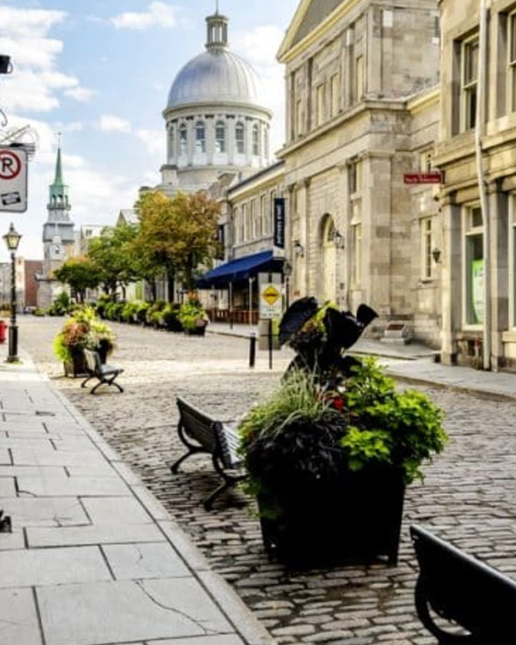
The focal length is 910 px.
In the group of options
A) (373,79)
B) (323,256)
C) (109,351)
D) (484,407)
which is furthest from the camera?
(323,256)

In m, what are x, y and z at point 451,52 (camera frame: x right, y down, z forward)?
(4.73, -6.59, 22.20)

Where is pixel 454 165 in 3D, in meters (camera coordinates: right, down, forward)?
(4.76, -3.80, 22.07)

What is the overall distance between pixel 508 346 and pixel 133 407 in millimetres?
9247

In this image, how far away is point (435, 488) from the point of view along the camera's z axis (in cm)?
827

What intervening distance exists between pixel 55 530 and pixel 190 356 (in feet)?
68.4

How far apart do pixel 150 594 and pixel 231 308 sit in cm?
4949

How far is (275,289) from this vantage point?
24542 mm

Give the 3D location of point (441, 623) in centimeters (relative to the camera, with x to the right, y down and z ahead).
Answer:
(98, 161, 495)

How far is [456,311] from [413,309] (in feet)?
37.7

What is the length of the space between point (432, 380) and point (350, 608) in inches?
539

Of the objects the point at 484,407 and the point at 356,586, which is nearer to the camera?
the point at 356,586

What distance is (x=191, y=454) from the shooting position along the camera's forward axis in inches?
354

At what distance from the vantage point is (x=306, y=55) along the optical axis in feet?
135

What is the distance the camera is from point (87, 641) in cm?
436

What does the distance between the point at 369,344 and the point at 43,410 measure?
64.8 ft

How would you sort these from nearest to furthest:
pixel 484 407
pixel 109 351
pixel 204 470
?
1. pixel 204 470
2. pixel 484 407
3. pixel 109 351

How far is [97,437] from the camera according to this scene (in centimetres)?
1107

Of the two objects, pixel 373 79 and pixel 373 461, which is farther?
pixel 373 79

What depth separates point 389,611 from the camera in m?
5.09

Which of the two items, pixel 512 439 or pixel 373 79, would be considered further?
pixel 373 79

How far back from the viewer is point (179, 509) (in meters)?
7.56

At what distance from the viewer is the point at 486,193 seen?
20403mm
